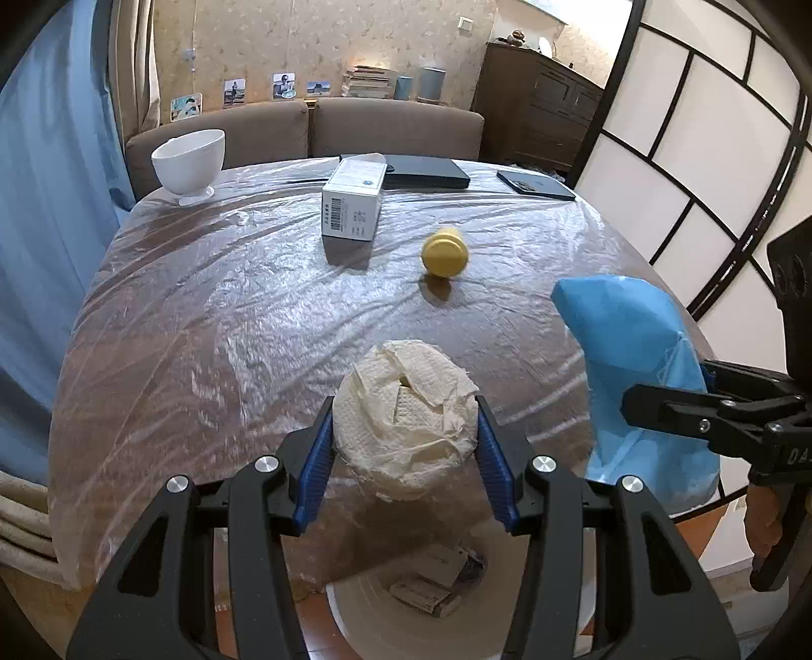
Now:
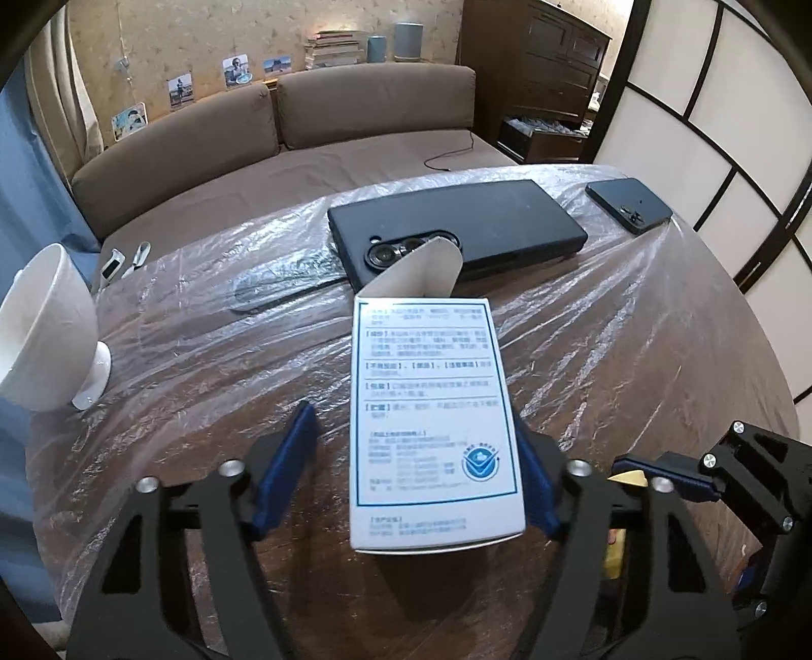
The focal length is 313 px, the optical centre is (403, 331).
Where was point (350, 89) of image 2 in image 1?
[375, 119]
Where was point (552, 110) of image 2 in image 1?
[549, 159]
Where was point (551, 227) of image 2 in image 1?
[444, 171]
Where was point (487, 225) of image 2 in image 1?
[408, 165]
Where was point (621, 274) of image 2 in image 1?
[492, 200]
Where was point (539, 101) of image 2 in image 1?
[538, 150]
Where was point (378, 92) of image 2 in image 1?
[397, 126]
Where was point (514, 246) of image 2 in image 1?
[418, 172]
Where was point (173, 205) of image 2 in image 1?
hidden
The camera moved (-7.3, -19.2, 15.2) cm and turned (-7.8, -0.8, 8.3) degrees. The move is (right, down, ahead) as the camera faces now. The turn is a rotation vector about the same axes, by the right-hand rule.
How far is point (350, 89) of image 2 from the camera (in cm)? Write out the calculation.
Match in image 1: (375, 119)
Lens distortion: too large to triangulate
Estimated depth ≈ 104.8 cm
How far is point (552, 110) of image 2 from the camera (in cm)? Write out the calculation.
Match in image 1: (549, 159)
Lens distortion: too large to triangulate
Estimated depth ≈ 141.1 cm
